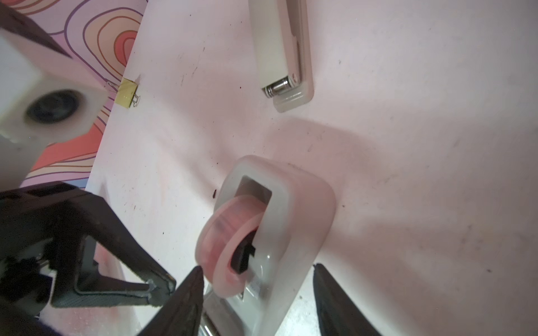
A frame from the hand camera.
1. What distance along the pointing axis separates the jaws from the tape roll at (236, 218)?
About 0.02 meters, forward only.
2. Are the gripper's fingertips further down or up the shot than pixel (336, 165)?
The gripper's fingertips are further down in the shot.
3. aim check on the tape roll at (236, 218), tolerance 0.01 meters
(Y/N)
N.
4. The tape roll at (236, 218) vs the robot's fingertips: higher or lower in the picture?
In the picture, the tape roll at (236, 218) appears higher than the robot's fingertips.
